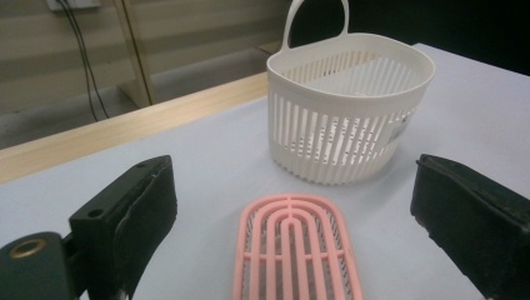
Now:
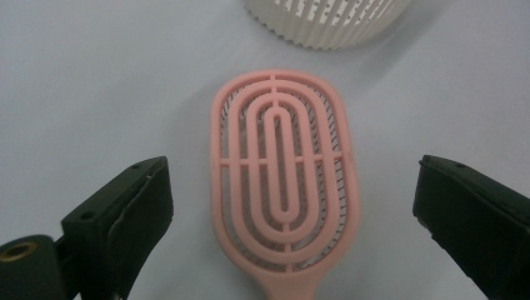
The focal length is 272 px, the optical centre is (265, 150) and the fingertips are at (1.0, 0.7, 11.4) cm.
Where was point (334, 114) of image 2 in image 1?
[336, 222]
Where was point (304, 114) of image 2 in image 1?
[312, 223]
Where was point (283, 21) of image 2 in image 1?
[297, 164]
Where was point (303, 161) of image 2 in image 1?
[311, 258]
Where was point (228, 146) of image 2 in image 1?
[251, 245]
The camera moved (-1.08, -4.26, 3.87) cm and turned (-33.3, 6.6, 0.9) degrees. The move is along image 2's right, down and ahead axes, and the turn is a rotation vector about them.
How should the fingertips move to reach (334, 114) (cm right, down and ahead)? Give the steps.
Same point in image 1: (336, 222)
Lens distortion: small
Corrected for the turn = (336, 222) rotated by (33.3, -6.6, -0.9) degrees = (303, 58)
Shift in y = 58 - 114 = -56 px
Pixels from centre = 58 - 150 = -92 px
Depth = (focal length * move down - pixels from centre * move ahead) / shift = (272 * (-4.26) - (-92) * 3.87) / (-56) = (-1158.72 - (-356.04)) / (-56) = -802.68 / (-56) = 14.3 cm
Right of the camera = (x - centre x) * depth / focal length = (334 - 265) * 14.3 / 272 = 3.6 cm
Down from the camera = (y - centre y) * depth / focal length = (114 - 150) * 14.3 / 272 = -1.9 cm
Offset = (right, down, depth) - fingertips = (3.6, -1.9, 14.3) - (1.0, 0.7, 11.4) = (2.6, -2.6, 2.9) cm
Is that point where the fingertips would close? no
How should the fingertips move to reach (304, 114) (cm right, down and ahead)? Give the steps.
Same point in image 1: (312, 223)
Lens distortion: small
Corrected for the turn = (312, 223) rotated by (33.3, -6.6, -0.9) degrees = (280, 60)
Shift in y = 60 - 114 = -54 px
Pixels from centre = 60 - 150 = -90 px
Depth = (focal length * move down - pixels from centre * move ahead) / shift = (272 * (-4.26) - (-90) * 3.87) / (-54) = (-1158.72 - (-348.3)) / (-54) = -810.42 / (-54) = 15.0 cm
Right of the camera = (x - centre x) * depth / focal length = (304 - 265) * 15.0 / 272 = 2.2 cm
Down from the camera = (y - centre y) * depth / focal length = (114 - 150) * 15.0 / 272 = -2.0 cm
Offset = (right, down, depth) - fingertips = (2.2, -2.0, 15.0) - (1.0, 0.7, 11.4) = (1.2, -2.7, 3.6) cm
Is that point where the fingertips would close? no
